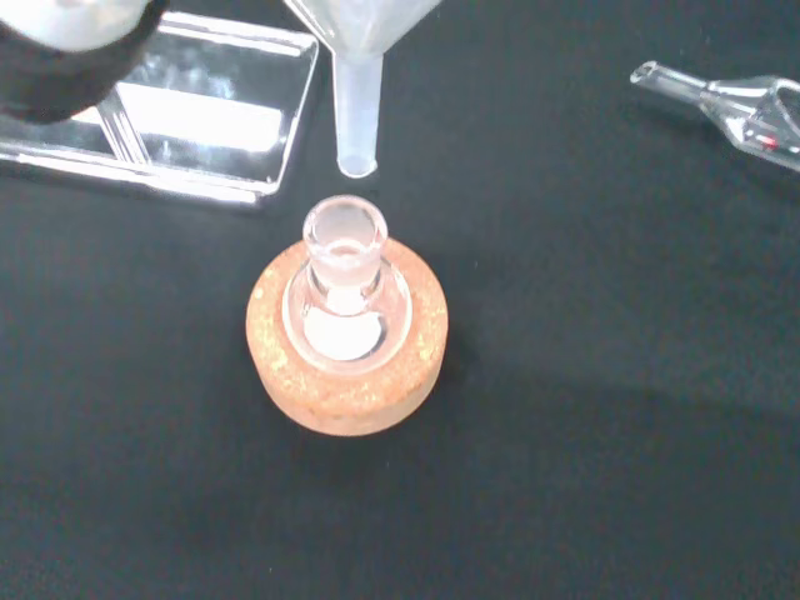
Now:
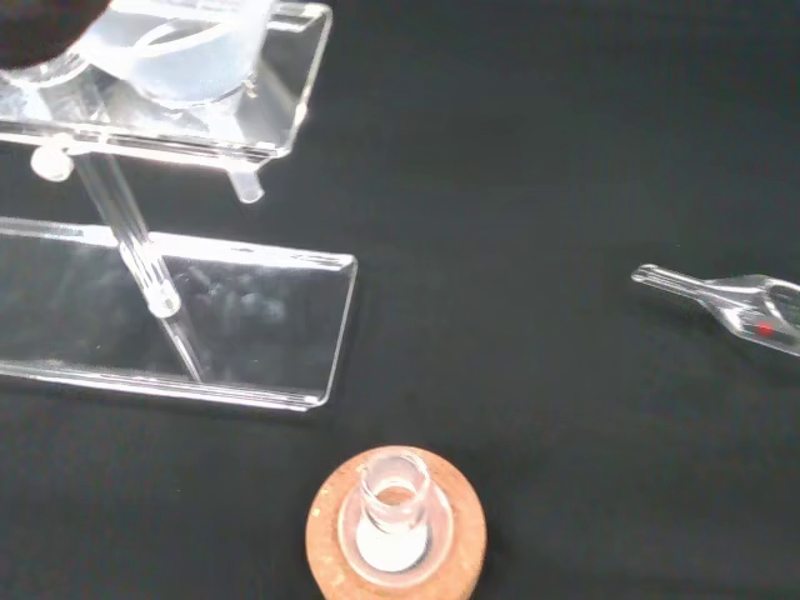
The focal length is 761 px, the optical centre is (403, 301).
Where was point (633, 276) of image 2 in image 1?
[631, 77]
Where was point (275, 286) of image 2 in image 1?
[223, 64]
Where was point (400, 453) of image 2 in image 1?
[353, 201]
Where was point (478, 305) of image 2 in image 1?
[455, 100]
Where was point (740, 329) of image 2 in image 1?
[743, 141]
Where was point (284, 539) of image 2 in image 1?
[222, 329]
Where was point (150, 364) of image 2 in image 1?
[75, 137]
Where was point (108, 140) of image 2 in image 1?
out of view
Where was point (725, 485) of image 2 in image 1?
[711, 299]
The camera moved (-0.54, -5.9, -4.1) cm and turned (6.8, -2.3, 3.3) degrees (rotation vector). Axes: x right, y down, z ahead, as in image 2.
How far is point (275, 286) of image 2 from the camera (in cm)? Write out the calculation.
In image 1: (223, 64)
Lens distortion: small
Without the rotation = (223, 64) rotated by (-6.8, 2.3, -3.3) degrees = (249, 171)
Disparity in y = 171 − 286 = -115 px
Pixels from centre = 171 − 301 = -130 px
Depth = (focal length × move down − pixels from centre × move ahead) / disparity = (761 × (-5.9) − (-130) × (-4.1)) / (-115) = (-4489.9 − 533) / (-115) = -5022.9 / (-115) = 43.7 cm
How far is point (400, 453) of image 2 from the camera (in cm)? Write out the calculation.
In image 1: (353, 201)
Lens distortion: small
Without the rotation = (353, 201) rotated by (-6.8, 2.3, -3.3) degrees = (381, 294)
Disparity in y = 294 − 453 = -159 px
Pixels from centre = 294 − 301 = -7 px
Depth = (focal length × move down − pixels from centre × move ahead) / disparity = (761 × (-5.9) − (-7) × (-4.1)) / (-159) = (-4489.9 − 28.7) / (-159) = -4518.6 / (-159) = 28.4 cm
